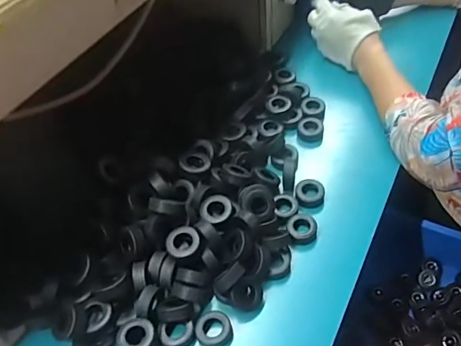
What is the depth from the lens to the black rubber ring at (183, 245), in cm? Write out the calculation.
Edge pixels: (165, 243), (201, 243)
Real size parallel to the image plane ≈ 3.8 cm
Size in pixels = 201 - 165 = 36 px
Focal length ≈ 430 px
Depth = focal length × real size / size in pixels = 430 × 3.8 / 36 = 45.4 cm
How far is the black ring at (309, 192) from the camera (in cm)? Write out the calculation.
Edge pixels: (294, 194), (325, 194)
Real size parallel to the image plane ≈ 3.8 cm
Size in pixels = 325 - 294 = 31 px
Depth = focal length × real size / size in pixels = 430 × 3.8 / 31 = 52.7 cm
